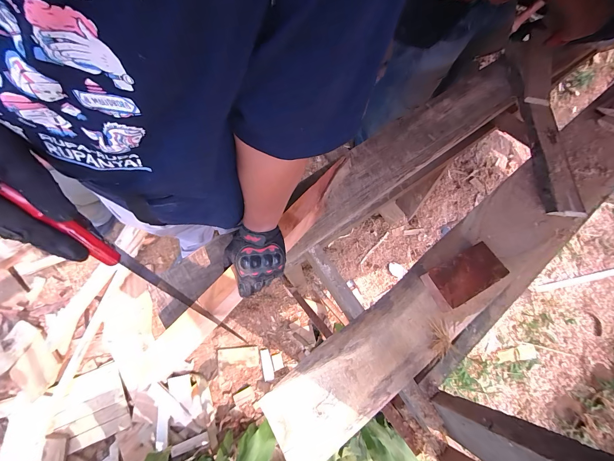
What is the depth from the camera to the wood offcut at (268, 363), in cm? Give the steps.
Edges: (264, 348), (270, 381)
Actual size parallel to the image plane ≈ 14.2 cm
Size in pixels = √((270 − 264)² + (381 − 348)²) = 34 px
Focal length ≈ 280 px
Distance = focal length × actual size / size in pixels = 280 × 14.2 / 34 = 116.9 cm
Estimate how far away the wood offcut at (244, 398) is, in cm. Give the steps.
Edges: (233, 400), (254, 392)
Actual size parallel to the image plane ≈ 9.4 cm
Size in pixels = √((254 − 233)² + (400 − 392)²) = 22 px
Distance = focal length × actual size / size in pixels = 280 × 9.4 / 22 = 119.6 cm
